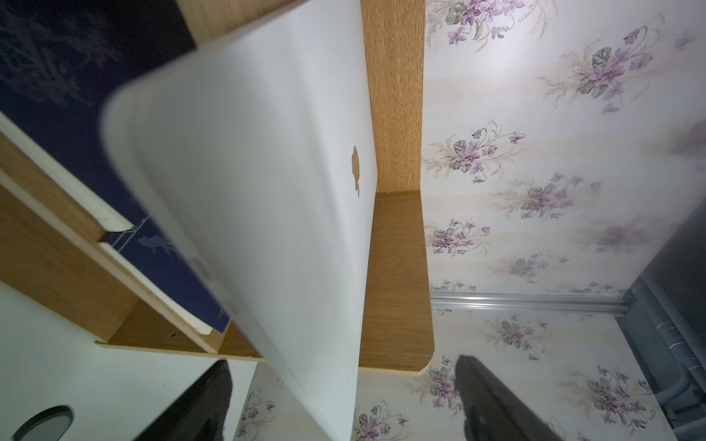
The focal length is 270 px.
> distance from camera to the point at (547,377) in mm? Answer in JSON.
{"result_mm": 661}
> distance from camera to the point at (384,298) in mm? Answer in JSON.
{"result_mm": 299}
> distance from camera to the point at (72,360) in mm? Answer in JSON.
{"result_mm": 302}
> distance from camera to the point at (278,30) in mm? Answer in JSON.
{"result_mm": 83}
> distance from camera to the point at (559,269) in mm? Answer in JSON.
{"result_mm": 684}
> distance from camera to the point at (88,136) in mm? Answer in JSON.
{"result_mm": 161}
> The point at (384,298) is how far from the point at (278,30) in mm? Answer in JSON.
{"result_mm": 263}
